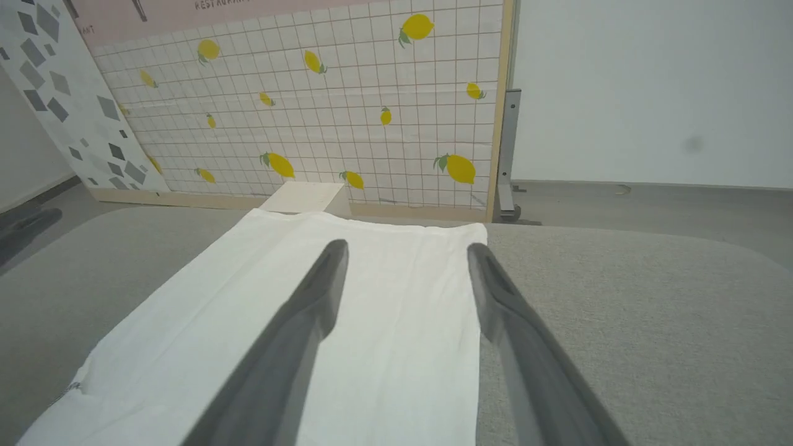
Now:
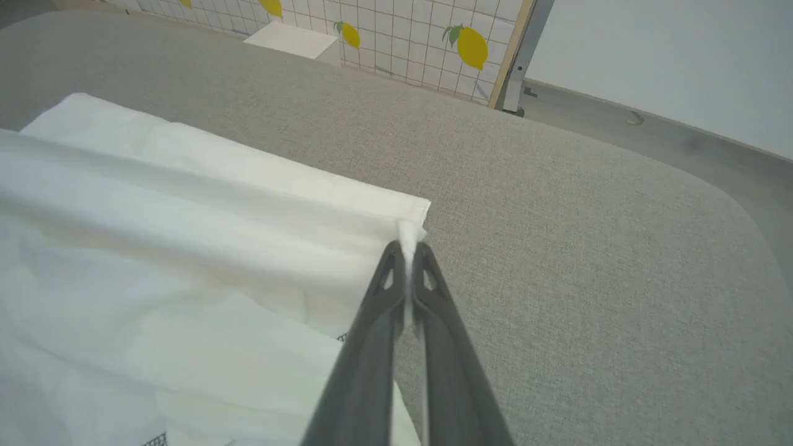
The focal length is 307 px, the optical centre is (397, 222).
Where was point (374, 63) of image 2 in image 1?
[378, 197]
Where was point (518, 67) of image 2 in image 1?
[502, 173]
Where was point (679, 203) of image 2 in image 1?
[709, 273]
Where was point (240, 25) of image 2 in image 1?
[258, 188]
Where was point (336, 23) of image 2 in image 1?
[341, 173]
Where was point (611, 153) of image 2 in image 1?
[625, 241]
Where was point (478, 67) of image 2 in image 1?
[470, 182]
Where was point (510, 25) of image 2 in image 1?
[488, 145]
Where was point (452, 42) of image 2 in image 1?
[442, 168]
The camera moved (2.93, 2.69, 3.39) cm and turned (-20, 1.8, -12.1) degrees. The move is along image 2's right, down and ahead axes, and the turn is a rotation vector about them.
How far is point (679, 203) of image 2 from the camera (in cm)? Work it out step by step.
In image 1: (709, 273)
Lens distortion: too large to triangulate
Depth by eye ~ 29.3 cm
